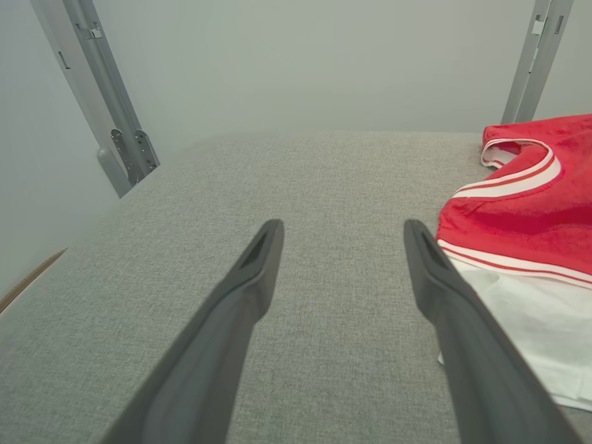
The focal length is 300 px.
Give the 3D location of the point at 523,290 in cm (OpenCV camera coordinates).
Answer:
(13.1, 4.0, 16.0)

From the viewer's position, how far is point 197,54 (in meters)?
0.724

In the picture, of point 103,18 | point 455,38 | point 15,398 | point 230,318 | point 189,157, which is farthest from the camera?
point 103,18

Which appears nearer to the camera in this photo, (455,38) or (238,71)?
(455,38)

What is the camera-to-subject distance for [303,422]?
171mm

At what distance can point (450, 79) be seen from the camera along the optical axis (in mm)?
649

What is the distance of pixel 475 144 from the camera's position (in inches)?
14.85

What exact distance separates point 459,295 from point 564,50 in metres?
0.831

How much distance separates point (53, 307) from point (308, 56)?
2.155ft

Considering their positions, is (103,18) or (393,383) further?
(103,18)

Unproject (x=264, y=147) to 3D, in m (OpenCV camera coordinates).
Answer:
(-0.045, -0.108, 0.439)

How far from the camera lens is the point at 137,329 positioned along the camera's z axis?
22.6 centimetres

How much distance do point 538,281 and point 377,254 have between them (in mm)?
115

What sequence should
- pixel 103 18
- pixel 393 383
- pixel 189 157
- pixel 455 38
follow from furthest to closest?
pixel 103 18
pixel 455 38
pixel 189 157
pixel 393 383

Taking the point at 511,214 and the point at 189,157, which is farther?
the point at 189,157

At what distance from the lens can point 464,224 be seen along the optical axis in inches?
9.62

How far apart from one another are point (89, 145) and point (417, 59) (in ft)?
2.564

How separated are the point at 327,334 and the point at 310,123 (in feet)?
2.199

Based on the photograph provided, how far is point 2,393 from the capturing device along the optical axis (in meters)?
0.207

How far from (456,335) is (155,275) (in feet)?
0.818

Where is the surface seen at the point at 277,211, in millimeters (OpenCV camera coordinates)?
(-18, -11, 305)

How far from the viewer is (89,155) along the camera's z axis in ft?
2.430

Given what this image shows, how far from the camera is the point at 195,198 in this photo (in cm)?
34.9
